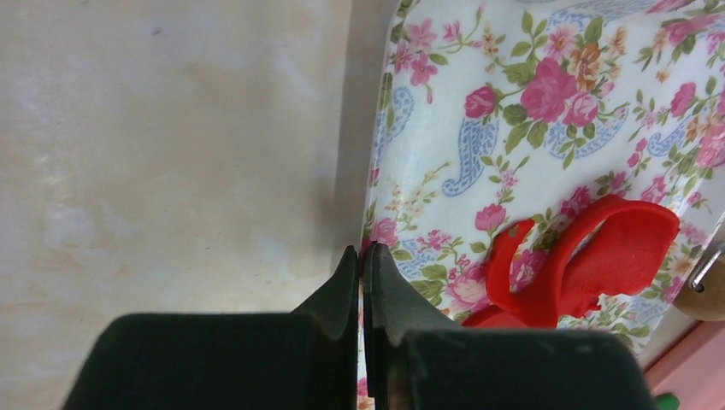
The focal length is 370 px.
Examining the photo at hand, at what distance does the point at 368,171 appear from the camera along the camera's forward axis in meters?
0.140

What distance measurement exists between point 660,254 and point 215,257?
21.3cm

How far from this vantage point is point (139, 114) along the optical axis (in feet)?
0.360

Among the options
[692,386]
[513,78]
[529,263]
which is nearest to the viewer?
[513,78]

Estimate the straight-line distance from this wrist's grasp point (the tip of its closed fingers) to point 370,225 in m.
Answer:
0.011

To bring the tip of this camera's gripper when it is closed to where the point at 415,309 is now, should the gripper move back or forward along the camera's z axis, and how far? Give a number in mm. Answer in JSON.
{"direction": "back", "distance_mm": 65}

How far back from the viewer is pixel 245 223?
0.137 m

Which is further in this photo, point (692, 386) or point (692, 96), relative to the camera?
point (692, 386)

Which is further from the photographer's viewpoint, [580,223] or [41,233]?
[580,223]

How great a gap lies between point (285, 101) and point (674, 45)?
6.28 inches

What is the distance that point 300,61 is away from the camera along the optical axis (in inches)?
4.57

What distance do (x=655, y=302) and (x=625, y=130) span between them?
5.66 inches

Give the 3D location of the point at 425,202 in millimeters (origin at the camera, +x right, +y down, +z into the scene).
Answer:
(23, -1, 151)

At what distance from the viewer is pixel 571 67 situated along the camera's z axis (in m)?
0.141

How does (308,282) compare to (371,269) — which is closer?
(371,269)

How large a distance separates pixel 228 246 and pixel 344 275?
56mm

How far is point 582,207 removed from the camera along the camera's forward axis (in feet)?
0.589

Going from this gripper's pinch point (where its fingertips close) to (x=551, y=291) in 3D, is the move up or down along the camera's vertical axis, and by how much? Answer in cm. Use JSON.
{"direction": "down", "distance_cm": 2.4}

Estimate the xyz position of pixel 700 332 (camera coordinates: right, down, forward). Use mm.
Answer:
(267, 103, 293)

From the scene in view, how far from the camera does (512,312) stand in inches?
7.54

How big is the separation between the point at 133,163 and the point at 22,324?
75 mm

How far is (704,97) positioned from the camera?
0.172 metres

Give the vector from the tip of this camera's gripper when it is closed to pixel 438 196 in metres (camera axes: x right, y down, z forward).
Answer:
(0.029, -0.023, 0.003)

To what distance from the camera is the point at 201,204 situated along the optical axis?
12.8 cm

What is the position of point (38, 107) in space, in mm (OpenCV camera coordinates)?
(-92, -27, 102)

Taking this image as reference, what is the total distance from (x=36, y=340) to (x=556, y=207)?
0.721 feet

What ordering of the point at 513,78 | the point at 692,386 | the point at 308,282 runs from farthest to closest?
the point at 692,386 > the point at 308,282 > the point at 513,78
